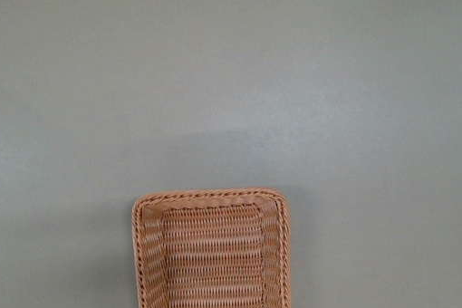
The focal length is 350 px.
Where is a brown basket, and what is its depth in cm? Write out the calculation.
Position in the image: (211, 247)
Opposite edges: (138, 295), (288, 288)
Apparent size = √((288 - 138)² + (295 - 288)²) = 150 px
Real size ≈ 24.3 cm
Depth = focal length · real size / apparent size = 350 · 24.3 / 150 = 56.7 cm
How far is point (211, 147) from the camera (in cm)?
59.7
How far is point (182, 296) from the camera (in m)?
0.622
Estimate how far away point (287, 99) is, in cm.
58.8
